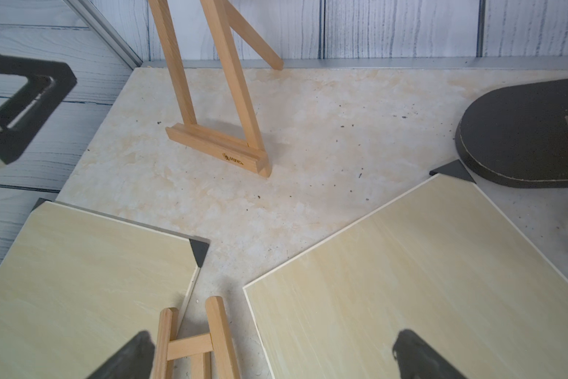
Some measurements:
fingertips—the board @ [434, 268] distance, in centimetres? 24
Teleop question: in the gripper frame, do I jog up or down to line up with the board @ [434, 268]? down
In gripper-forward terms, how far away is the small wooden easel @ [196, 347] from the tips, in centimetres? 12
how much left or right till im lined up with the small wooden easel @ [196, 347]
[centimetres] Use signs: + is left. +9
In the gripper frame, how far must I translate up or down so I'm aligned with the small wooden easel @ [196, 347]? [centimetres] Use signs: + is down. +19
